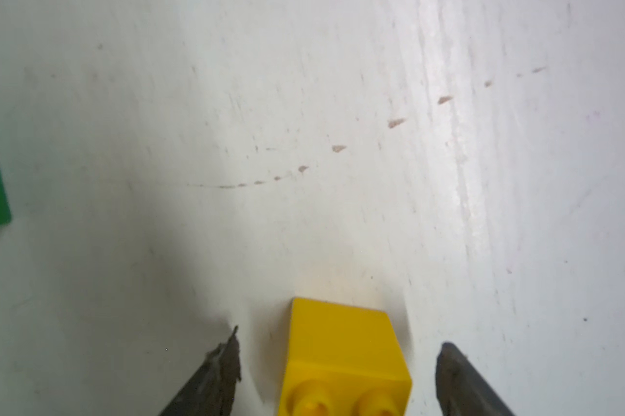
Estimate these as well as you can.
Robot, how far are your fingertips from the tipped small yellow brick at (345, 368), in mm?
19 millimeters

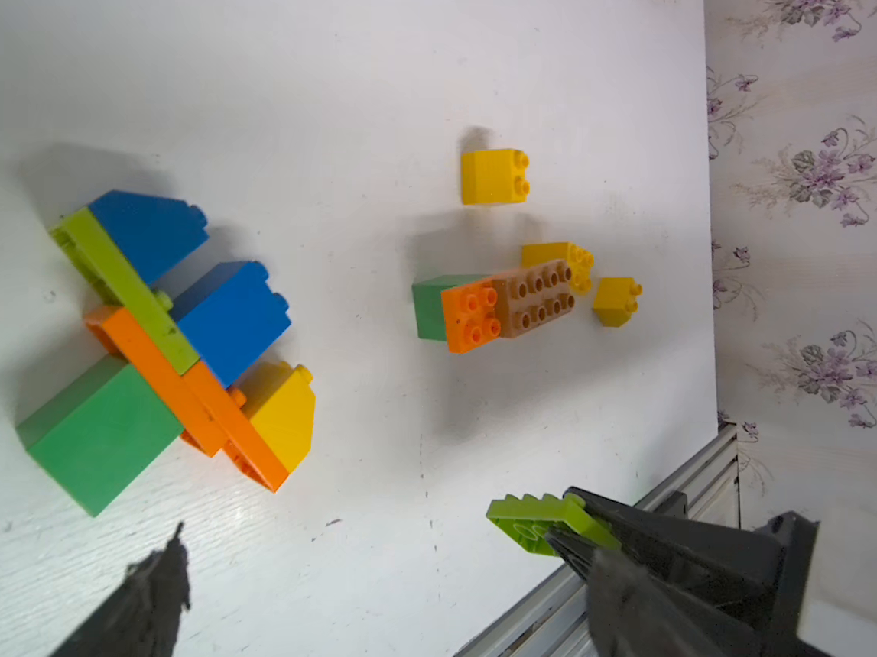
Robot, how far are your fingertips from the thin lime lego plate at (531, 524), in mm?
185 millimeters

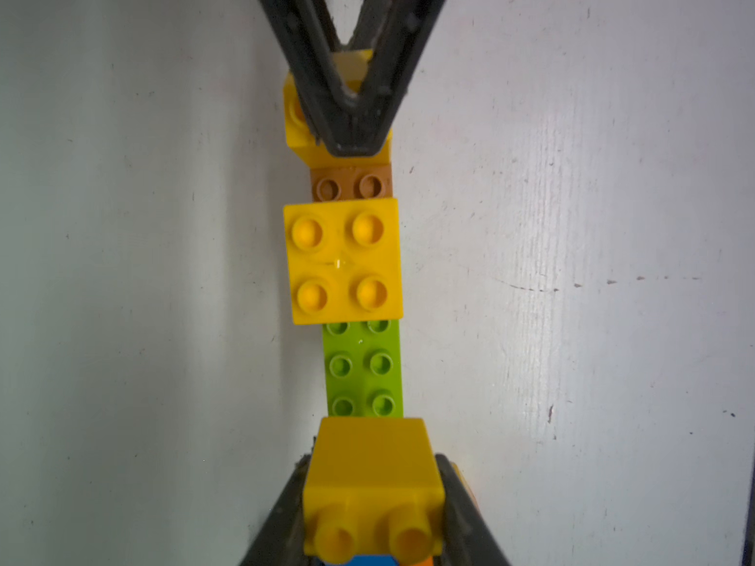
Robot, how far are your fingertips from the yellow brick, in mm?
59 millimeters

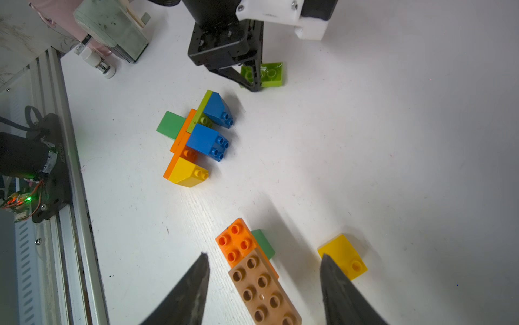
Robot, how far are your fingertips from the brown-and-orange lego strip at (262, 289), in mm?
77 millimeters

